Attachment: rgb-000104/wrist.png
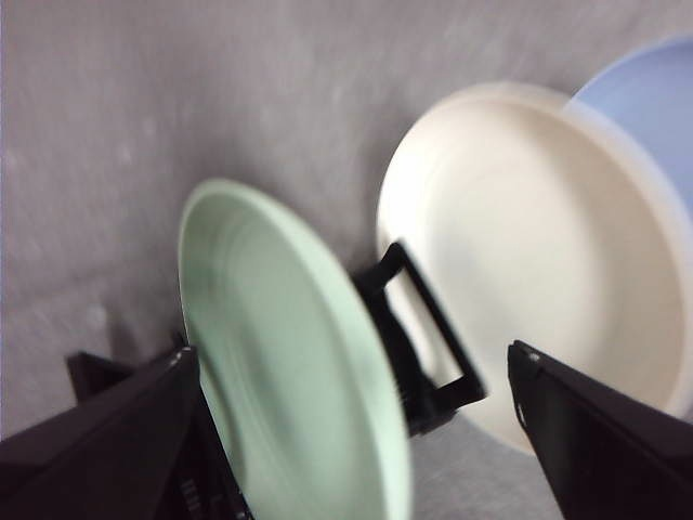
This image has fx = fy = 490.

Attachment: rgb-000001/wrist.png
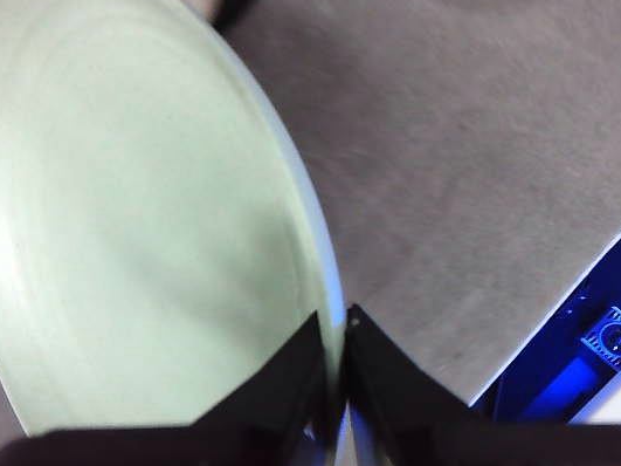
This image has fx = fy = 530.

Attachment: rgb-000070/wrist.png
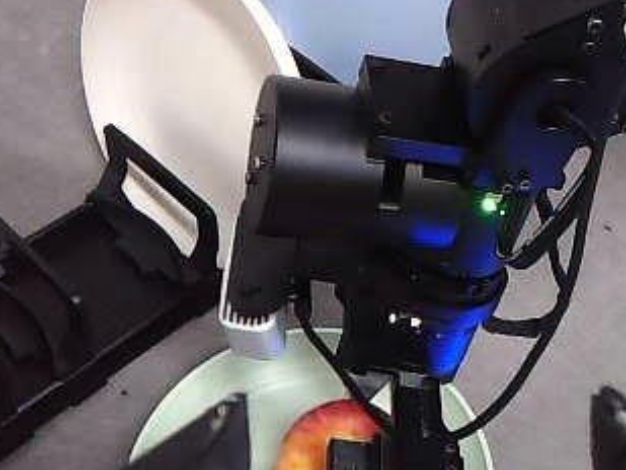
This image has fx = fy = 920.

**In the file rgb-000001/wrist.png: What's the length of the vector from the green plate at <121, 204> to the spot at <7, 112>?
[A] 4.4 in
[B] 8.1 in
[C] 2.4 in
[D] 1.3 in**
C

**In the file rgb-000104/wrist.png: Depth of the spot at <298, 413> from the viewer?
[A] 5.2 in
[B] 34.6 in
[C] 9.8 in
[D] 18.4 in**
C

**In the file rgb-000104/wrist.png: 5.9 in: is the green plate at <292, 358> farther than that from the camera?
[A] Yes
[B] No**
A

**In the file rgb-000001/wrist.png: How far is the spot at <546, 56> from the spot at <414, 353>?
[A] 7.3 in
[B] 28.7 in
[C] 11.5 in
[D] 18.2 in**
A

